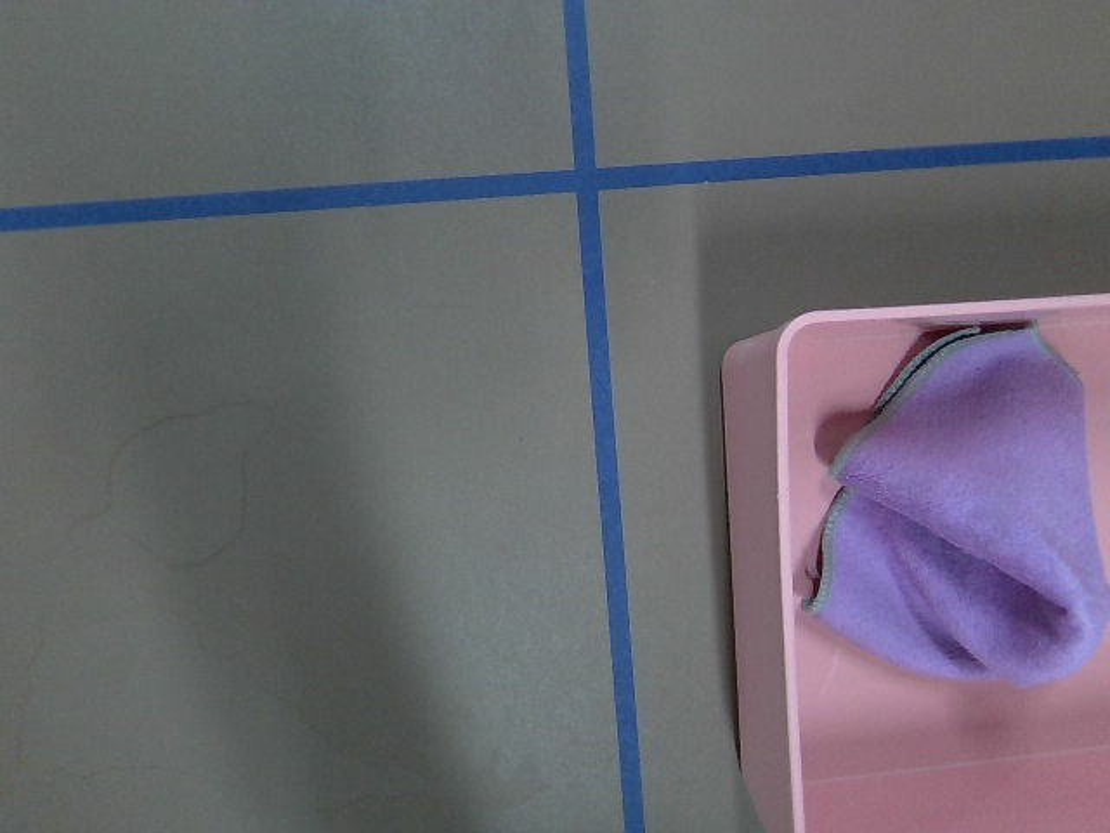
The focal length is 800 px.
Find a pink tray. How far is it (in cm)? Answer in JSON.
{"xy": [857, 745], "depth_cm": 40.2}
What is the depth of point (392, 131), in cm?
36.3
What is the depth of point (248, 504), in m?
0.372
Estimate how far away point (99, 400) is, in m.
0.363
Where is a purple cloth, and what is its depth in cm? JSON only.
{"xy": [961, 563], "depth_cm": 36.7}
